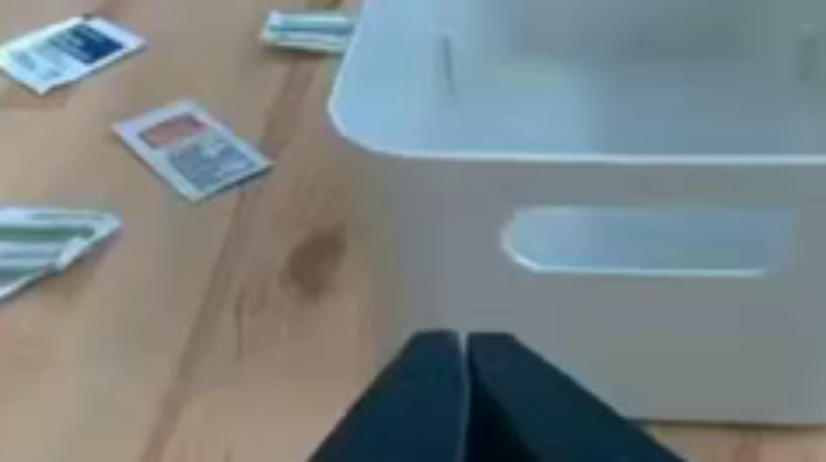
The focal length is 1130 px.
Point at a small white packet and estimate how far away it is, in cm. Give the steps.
Location: (71, 50)
Edge pixels: (7, 75), (124, 28)
Apparent size = √((124 − 7)² + (75 − 28)²) = 126 px
Actual size ≈ 5.3 cm
Distance = focal length × actual size / apparent size = 1130 × 5.3 / 126 = 47.5 cm
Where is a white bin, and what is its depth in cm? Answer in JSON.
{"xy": [663, 183], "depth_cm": 22.8}
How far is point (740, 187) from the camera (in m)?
0.226
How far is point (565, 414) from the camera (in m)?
0.084
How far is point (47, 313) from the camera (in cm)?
33.5
